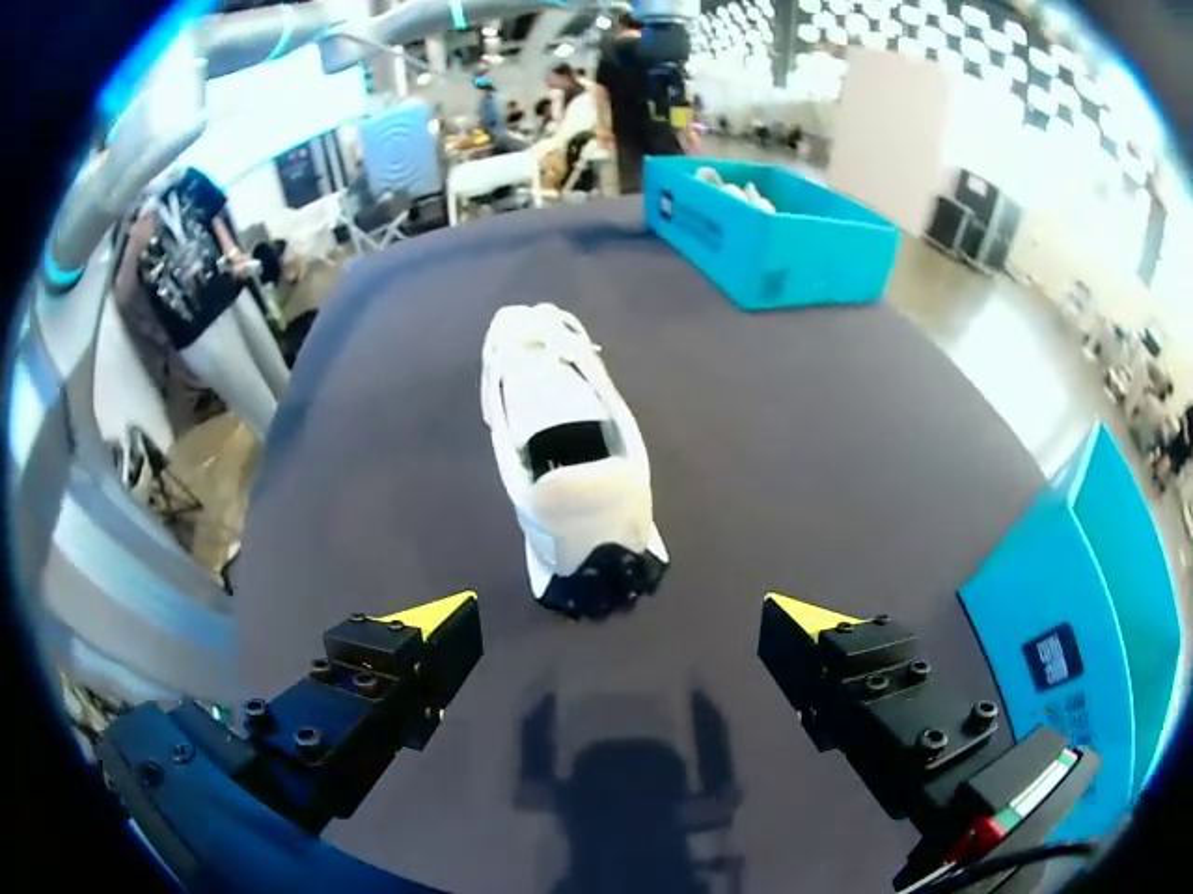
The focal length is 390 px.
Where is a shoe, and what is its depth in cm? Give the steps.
Location: (569, 447)
Edge pixels: (501, 476), (640, 437)
Apparent size = sqrt((640 - 501)**2 + (476 - 437)**2) = 144 px
True size ~ 8.3 cm
Depth = focal length * true size / apparent size = 390 * 8.3 / 144 = 22.5 cm
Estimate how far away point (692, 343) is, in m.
0.425
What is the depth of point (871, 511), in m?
0.292
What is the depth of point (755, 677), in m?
0.218
